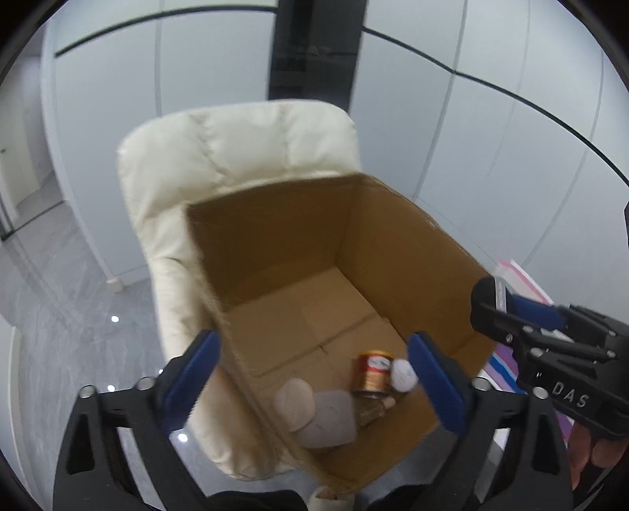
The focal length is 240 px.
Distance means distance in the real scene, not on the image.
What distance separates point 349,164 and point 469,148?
113.1 cm

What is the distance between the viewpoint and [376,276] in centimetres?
41.9

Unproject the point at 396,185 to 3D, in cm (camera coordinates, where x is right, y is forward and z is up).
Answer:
(53.3, 141.7, 51.1)

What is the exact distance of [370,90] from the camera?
2.798 ft

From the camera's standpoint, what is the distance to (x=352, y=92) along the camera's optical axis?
82.9 cm

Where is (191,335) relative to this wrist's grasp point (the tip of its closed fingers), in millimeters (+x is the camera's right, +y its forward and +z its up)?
(-146, 126, -50)

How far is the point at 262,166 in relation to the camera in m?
0.458

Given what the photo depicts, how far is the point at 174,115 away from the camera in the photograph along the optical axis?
0.327m

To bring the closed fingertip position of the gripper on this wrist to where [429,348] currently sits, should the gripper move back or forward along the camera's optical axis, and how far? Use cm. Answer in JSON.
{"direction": "back", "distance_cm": 3.7}

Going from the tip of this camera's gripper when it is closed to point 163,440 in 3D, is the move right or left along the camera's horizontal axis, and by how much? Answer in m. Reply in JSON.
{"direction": "left", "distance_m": 0.041}

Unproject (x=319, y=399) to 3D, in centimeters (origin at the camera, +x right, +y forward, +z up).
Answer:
(0.9, 29.4, -18.2)

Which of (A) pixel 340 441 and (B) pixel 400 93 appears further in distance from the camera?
(B) pixel 400 93

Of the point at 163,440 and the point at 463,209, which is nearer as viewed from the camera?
the point at 163,440

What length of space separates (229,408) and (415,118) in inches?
57.89

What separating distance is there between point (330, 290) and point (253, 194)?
249mm

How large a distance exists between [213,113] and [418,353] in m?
0.493

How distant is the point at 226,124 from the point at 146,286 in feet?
2.811

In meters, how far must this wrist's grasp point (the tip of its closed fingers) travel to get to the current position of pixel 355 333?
0.297

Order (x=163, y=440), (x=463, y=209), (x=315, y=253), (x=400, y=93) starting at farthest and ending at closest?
(x=463, y=209), (x=400, y=93), (x=315, y=253), (x=163, y=440)

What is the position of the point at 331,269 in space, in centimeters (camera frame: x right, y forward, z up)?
(4.0, 50.5, -0.8)

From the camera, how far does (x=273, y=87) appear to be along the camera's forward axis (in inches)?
26.75

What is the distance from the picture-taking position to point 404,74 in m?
0.841

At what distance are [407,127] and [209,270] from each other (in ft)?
4.231

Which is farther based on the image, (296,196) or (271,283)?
(271,283)

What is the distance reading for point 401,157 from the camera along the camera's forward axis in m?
1.258

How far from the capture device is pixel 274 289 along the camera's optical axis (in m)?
0.442

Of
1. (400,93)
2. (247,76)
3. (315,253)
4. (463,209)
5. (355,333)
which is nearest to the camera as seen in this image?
(355,333)
